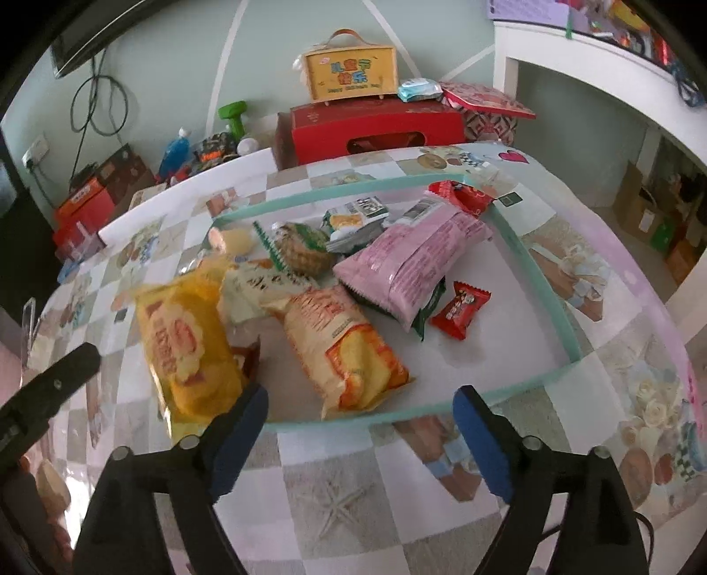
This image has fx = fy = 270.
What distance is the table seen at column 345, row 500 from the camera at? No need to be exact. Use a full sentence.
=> The estimated depth of the table seen at column 345, row 500 from the camera is 137 millimetres.
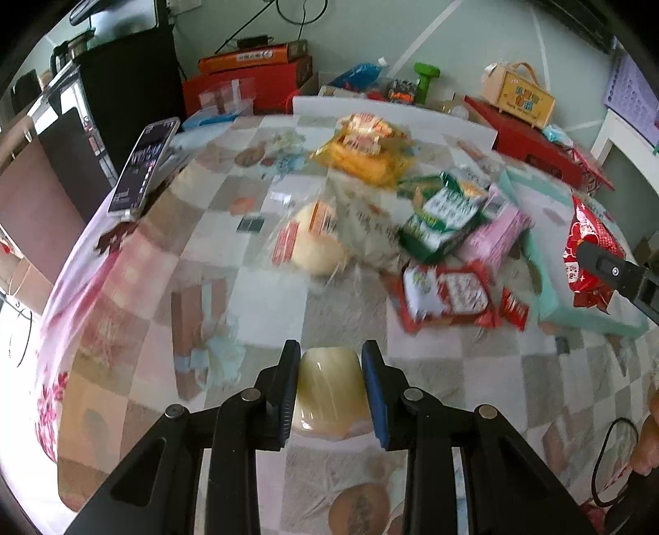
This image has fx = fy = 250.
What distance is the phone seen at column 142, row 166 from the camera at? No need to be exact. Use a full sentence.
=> The estimated depth of the phone seen at column 142, row 166 from the camera is 255 millimetres.
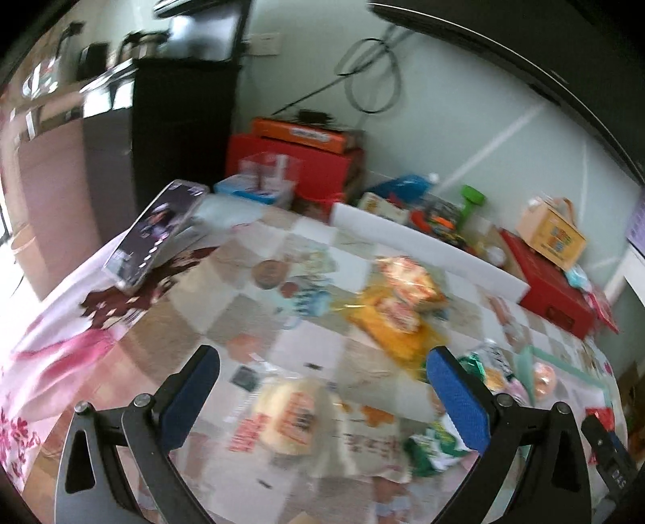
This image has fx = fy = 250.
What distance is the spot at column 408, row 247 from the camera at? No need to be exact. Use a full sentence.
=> The estimated depth of the spot at column 408, row 247 from the camera is 402 millimetres.
